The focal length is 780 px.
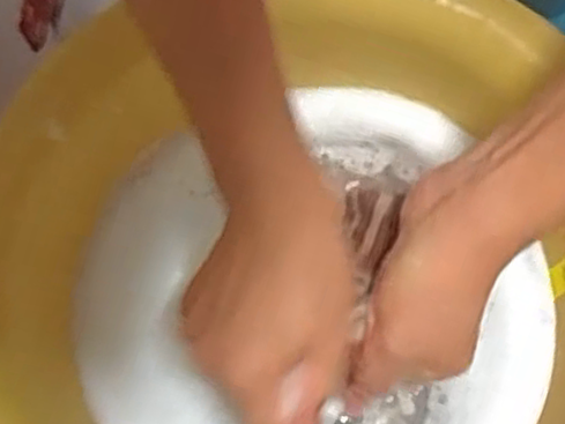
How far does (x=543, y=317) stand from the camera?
45.9 cm

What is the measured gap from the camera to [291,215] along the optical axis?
0.322 metres

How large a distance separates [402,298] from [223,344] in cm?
7.6

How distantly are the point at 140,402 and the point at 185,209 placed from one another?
123 mm

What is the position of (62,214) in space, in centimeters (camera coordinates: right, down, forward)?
(-12.0, 0.2, 43.3)

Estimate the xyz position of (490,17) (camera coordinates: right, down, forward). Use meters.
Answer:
(0.113, -0.104, 0.431)

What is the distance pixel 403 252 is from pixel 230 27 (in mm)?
113

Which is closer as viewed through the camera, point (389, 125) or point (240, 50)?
point (240, 50)

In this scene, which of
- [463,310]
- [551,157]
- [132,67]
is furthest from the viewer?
[132,67]

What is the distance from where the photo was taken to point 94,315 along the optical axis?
1.546ft

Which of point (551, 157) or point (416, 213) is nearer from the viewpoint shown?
point (551, 157)

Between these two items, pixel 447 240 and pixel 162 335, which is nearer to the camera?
pixel 447 240

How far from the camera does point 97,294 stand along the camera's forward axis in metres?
0.476

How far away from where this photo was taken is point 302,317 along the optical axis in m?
0.319

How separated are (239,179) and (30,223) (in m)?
0.149

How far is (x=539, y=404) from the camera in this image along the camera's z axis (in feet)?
1.449

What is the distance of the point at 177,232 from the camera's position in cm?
49.4

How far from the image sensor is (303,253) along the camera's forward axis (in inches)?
12.64

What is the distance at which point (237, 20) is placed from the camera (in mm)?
313

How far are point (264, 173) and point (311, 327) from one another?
0.066 meters

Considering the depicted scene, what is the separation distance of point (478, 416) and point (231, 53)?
0.876ft

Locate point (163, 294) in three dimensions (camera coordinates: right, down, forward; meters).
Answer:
(-0.074, 0.052, 0.485)

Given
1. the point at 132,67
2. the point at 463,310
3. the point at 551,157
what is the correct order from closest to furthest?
the point at 551,157, the point at 463,310, the point at 132,67
